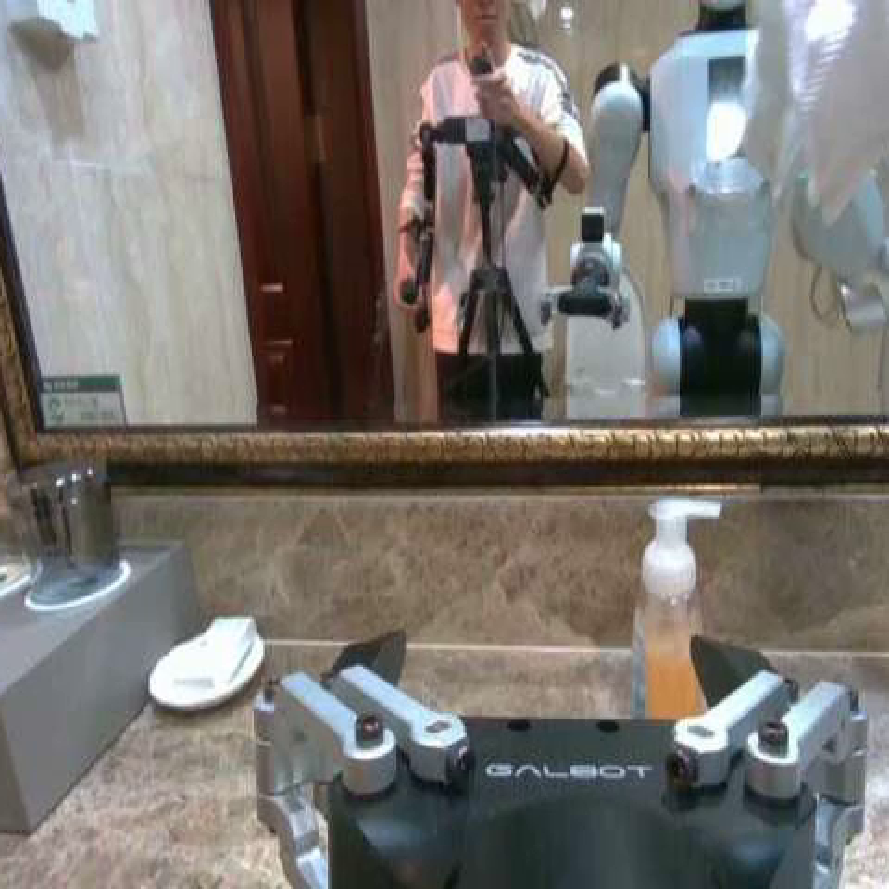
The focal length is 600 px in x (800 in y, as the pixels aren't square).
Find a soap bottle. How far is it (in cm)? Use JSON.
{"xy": [671, 621], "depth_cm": 46.8}
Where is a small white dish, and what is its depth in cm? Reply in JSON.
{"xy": [210, 663], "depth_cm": 55.6}
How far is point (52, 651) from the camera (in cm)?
45.9
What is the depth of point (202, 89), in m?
1.09
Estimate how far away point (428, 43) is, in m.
1.84
